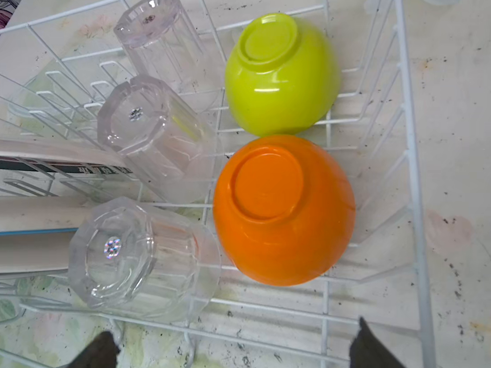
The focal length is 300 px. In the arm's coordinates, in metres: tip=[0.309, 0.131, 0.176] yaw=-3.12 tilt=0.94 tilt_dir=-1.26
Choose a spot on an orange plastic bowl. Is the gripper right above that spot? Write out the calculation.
Orange plastic bowl: at (284, 197)
Where the gripper would land: (308, 330)
Gap right in the image ≈ 0.007 m, after correcting for the viewing angle (in raw pixels, the point is left of the landing spot)
Gap up in the image ≈ 0.073 m
Image right, in the arm's axes = (cos(yaw), sin(yaw)) = (cos(-3.12), sin(-3.12)) = (-1.000, -0.022)
Image up, in the arm's axes = (-sin(yaw), cos(yaw)) = (0.022, -1.000)
Move = gap right · image right + gap up · image up = 0.007 · (-1.000, -0.022) + 0.073 · (0.022, -1.000) = (-0.005, -0.073) m
Goal = tip + move = (0.309, 0.131) + (-0.005, -0.073) = (0.304, 0.058) m
Distance to move = √((-0.005)² + (-0.073)²) = 0.073 m
Lined up (within 0.02 m)? 0.073 ≥ 0.02, so no
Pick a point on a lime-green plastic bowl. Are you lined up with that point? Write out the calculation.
Lime-green plastic bowl: at (281, 78)
Where the gripper would land: (308, 330)
Gap right in the image ≈ 0.011 m, after correcting for the viewing angle (in raw pixels, the point is left of the landing spot)
Gap up in the image ≈ 0.166 m
Image right, in the arm's axes = (cos(yaw), sin(yaw)) = (cos(-3.12), sin(-3.12)) = (-1.000, -0.022)
Image up, in the arm's axes = (-sin(yaw), cos(yaw)) = (0.022, -1.000)
Move = gap right · image right + gap up · image up = 0.011 · (-1.000, -0.022) + 0.166 · (0.022, -1.000) = (-0.007, -0.166) m
Goal = tip + move = (0.309, 0.131) + (-0.007, -0.166) = (0.302, -0.035) m
Distance to move = √((-0.007)² + (-0.166)²) = 0.166 m
Lined up (within 0.02 m)? 0.166 ≥ 0.02, so no
